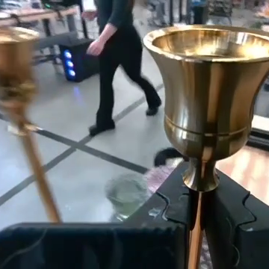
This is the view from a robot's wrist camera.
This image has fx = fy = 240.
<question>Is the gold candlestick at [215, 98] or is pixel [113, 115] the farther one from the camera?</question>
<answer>Pixel [113, 115]</answer>
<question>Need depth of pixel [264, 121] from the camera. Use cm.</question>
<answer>About 70.4 centimeters</answer>
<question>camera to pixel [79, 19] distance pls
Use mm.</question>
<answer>About 3553 millimeters</answer>
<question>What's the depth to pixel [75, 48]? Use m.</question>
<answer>About 3.137 meters</answer>
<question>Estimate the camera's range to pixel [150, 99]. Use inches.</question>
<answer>About 96.5 inches</answer>
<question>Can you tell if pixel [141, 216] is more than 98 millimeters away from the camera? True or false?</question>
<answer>False</answer>
